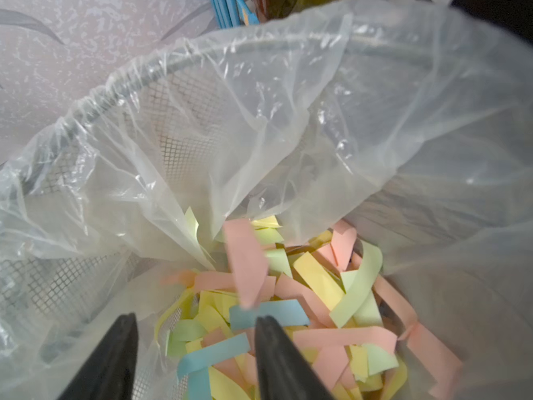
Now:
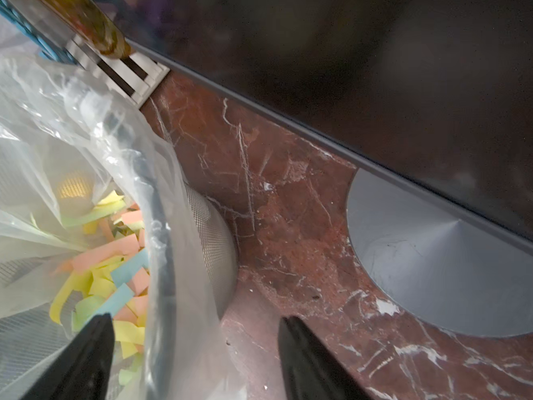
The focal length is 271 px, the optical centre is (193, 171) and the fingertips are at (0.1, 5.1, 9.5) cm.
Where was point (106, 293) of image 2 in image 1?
[210, 327]
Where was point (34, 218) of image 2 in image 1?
[196, 219]
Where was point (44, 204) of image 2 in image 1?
[208, 203]
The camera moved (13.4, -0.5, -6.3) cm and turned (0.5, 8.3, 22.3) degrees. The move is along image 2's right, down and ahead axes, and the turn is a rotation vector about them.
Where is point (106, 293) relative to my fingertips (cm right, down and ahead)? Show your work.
In image 1: (210, 327)
Lens distortion: small
Without the rotation = (210, 327) rotated by (-0.5, -8.3, -22.3) degrees = (230, 317)
Parallax in x = 230 - 106 = 124 px
Pixels from centre = 230 - 193 = 37 px
Depth = (focal length * move right - pixels from centre * move ahead) / parallax = (271 * 13.4 - 37 * (-6.3)) / 124 = (3631.4 - (-233.1)) / 124 = 3864.5 / 124 = 31.2 cm
Right of the camera: about -10.0 cm
Down from the camera: about 13.1 cm
From the fingertips = (right, down, depth) - fingertips = (-10.0, 13.1, 31.2) - (0.1, 5.1, 9.5) = (-10.1, 8.0, 21.7) cm
Between the fingers? no
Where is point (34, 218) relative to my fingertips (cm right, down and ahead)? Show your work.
In image 1: (196, 219)
Lens distortion: small
Without the rotation = (196, 219) rotated by (-0.5, -8.3, -22.3) degrees = (176, 224)
Parallax in x = 176 - 34 = 142 px
Pixels from centre = 176 - 193 = -17 px
Depth = (focal length * move right - pixels from centre * move ahead) / parallax = (271 * 13.4 - (-17) * (-6.3)) / 142 = (3631.4 - 107.1) / 142 = 3524.3 / 142 = 24.8 cm
Right of the camera: about -14.5 cm
Down from the camera: about 4.0 cm
From the fingertips = (right, down, depth) - fingertips = (-14.5, 4.0, 24.8) - (0.1, 5.1, 9.5) = (-14.6, -1.1, 15.3) cm
Between the fingers? no
